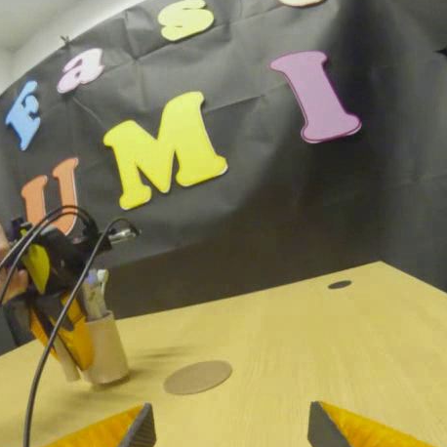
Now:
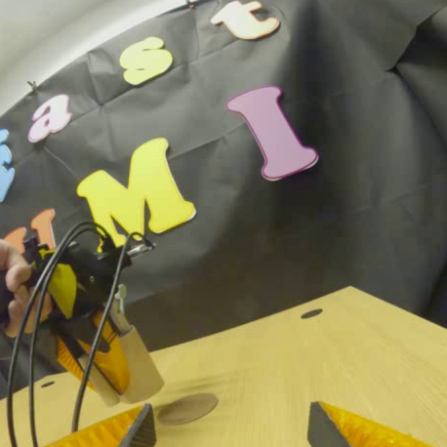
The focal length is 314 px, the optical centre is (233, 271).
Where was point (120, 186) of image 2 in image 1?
[149, 137]
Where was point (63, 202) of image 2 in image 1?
[88, 151]
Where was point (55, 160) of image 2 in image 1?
[83, 110]
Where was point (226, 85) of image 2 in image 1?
[269, 46]
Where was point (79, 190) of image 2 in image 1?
[106, 140]
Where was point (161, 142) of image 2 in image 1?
[196, 95]
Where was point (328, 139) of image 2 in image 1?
[372, 109]
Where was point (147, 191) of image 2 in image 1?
[178, 144]
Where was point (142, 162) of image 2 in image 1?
[175, 114]
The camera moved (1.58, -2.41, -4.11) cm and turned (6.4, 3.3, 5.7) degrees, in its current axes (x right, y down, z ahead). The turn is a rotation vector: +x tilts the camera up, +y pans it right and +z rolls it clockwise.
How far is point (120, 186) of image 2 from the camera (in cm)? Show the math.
Same point in image 1: (149, 137)
Lens distortion: too large to triangulate
Depth ≈ 91.1 cm
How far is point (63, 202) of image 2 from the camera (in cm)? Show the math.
Same point in image 1: (88, 151)
Lens distortion: too large to triangulate
Depth ≈ 98.7 cm
